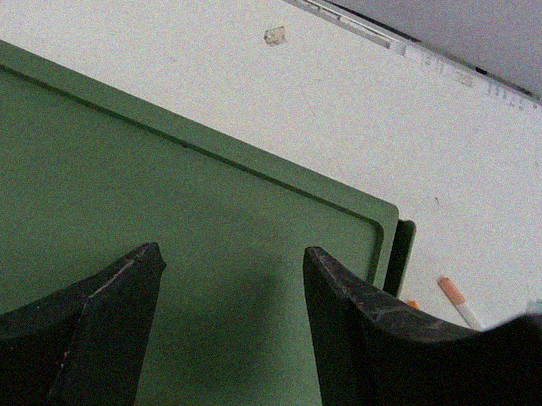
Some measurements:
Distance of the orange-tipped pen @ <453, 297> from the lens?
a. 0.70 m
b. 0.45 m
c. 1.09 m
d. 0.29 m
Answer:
b
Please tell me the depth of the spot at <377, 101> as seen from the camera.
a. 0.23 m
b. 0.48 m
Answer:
b
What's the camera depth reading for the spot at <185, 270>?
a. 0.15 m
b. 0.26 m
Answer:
a
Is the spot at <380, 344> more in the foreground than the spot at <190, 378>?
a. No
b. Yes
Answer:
b
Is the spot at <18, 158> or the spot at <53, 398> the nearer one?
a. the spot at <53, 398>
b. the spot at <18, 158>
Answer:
a
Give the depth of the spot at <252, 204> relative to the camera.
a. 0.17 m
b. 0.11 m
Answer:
a
